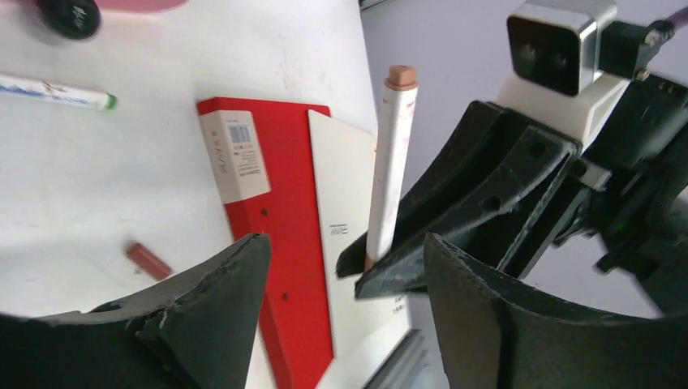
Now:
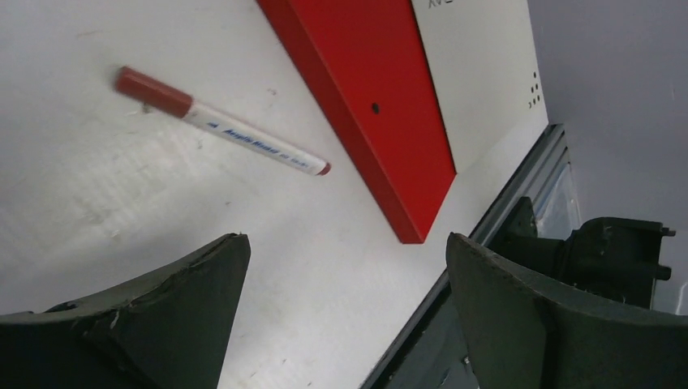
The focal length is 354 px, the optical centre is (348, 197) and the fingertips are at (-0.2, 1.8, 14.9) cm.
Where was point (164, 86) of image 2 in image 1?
[156, 259]
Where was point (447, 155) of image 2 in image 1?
[329, 340]
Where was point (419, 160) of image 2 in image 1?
[307, 341]
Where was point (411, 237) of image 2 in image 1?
out of view
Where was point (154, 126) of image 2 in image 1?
[139, 283]
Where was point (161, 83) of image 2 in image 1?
[156, 257]
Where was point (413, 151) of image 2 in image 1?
[304, 333]
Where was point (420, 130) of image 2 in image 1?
[312, 317]
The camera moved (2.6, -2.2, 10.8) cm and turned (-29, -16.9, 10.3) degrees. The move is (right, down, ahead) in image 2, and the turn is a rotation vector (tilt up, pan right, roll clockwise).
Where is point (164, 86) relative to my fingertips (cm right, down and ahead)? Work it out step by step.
In image 1: (156, 259)
Lens distortion: small
Without the rotation = (156, 259) rotated by (29, 16.9, -10.3) degrees = (271, 100)
Disparity in x = 271 - 164 = 107 px
Pixels from centre = 271 - 348 = -77 px
Depth = (focal length · move right - pixels from centre · move ahead) / disparity = (354 · 2.6 - (-77) · 10.8) / 107 = (920.4 - (-831.6)) / 107 = 1752 / 107 = 16.4 cm
Right of the camera ≈ -8.7 cm
Down from the camera ≈ -5.2 cm
From the fingertips = (right, down, depth) - fingertips = (-8.7, -5.2, 16.4) - (-0.2, 1.8, 14.9) = (-8.5, -7.0, 1.5) cm
Would the fingertips close on that exact spot? no
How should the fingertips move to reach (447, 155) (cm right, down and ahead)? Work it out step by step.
In image 1: (329, 340)
Lens distortion: small
Without the rotation = (329, 340) rotated by (29, 16.9, -10.3) degrees = (444, 146)
Disparity in y = 146 - 155 = -9 px, too small to triangulate
Depth by eye ≈ 32.2 cm
Right of the camera = (x - centre x) · depth / focal length = (447 - 348) · 32.2 / 354 = 9.0 cm
Down from the camera = (y - centre y) · depth / focal length = (155 - 197) · 32.2 / 354 = -3.8 cm
From the fingertips = (right, down, depth) - fingertips = (9.0, -3.8, 32.2) - (-0.2, 1.8, 14.9) = (9.2, -5.6, 17.3) cm
Would the fingertips close on that exact spot? no
